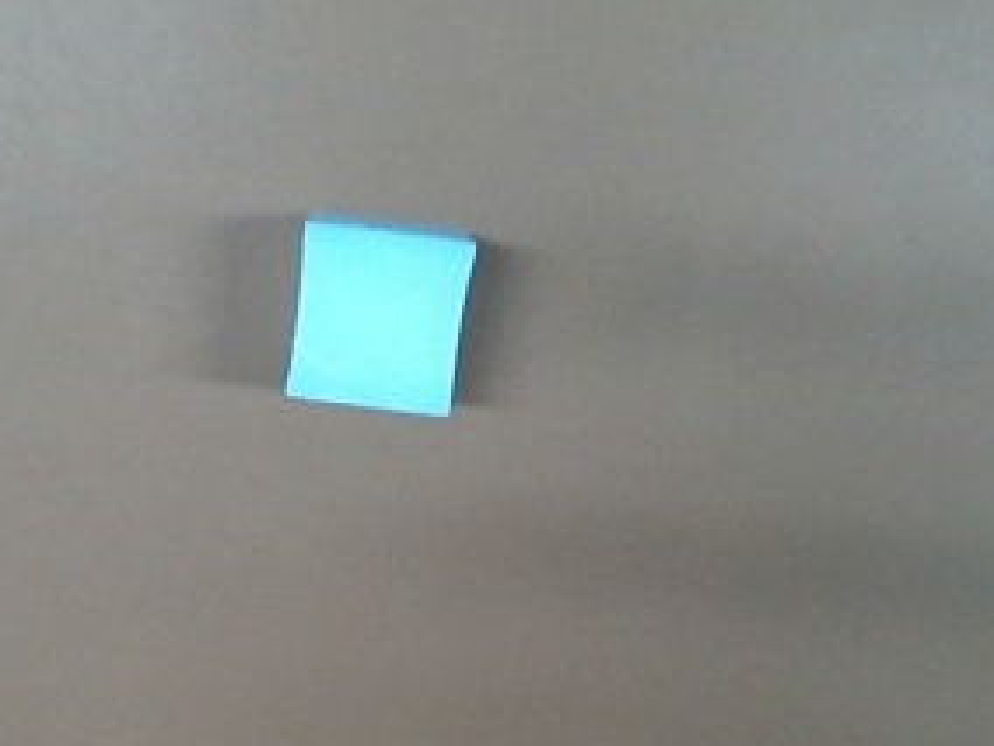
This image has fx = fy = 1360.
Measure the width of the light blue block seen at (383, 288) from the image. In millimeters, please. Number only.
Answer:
57
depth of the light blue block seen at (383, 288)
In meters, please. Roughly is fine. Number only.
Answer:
0.47
